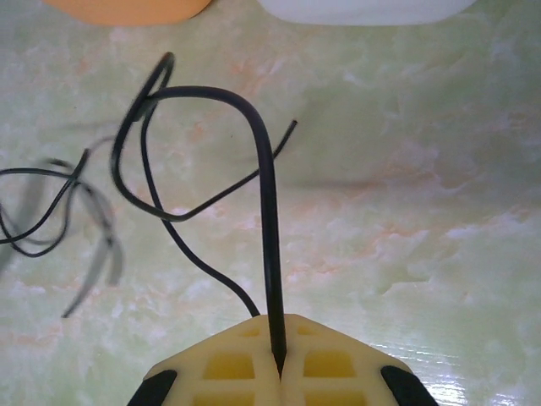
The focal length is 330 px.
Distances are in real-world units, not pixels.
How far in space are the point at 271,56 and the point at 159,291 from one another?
181 millimetres

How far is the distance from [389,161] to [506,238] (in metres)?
0.074

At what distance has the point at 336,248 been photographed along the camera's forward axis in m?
0.200

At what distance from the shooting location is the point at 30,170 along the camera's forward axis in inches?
10.94

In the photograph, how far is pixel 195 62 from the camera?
23.2 cm

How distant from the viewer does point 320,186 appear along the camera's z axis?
0.204m

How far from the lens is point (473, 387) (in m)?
0.176

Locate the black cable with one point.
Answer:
(270,211)

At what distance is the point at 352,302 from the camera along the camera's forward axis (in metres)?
0.197

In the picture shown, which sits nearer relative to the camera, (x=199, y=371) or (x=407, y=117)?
(x=199, y=371)

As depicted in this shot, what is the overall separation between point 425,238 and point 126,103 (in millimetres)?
229

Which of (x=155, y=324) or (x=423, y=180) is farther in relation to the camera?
(x=155, y=324)

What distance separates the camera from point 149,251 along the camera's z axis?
0.240 metres

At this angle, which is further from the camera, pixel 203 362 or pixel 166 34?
pixel 166 34

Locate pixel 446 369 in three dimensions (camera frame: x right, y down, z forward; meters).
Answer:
(0.096, 0.092, 0.180)

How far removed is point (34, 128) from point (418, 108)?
0.989 feet

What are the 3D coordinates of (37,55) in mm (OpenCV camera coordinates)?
(-201, -127, 278)

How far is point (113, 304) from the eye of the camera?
0.816ft
